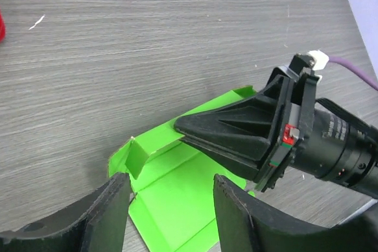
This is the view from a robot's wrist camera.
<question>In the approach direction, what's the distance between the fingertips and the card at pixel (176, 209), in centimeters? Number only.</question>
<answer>5.4</answer>
